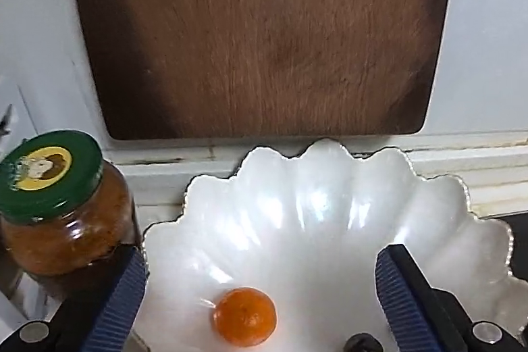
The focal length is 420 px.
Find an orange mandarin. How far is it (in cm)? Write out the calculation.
Pixel: (245, 316)
Edge pixels: (210, 317), (277, 317)
Apparent span = 277 - 210 = 67 px
Physical span ≈ 4.7 cm
Depth = focal length × physical span / apparent span = 420 × 4.7 / 67 = 29.5 cm
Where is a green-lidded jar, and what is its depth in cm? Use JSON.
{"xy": [59, 211], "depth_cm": 22.5}
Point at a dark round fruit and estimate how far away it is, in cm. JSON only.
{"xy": [363, 351], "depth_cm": 25.5}
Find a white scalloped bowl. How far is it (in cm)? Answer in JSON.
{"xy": [333, 198], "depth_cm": 37.4}
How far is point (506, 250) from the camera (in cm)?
27.0
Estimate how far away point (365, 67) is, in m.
0.300
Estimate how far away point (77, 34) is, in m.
0.311
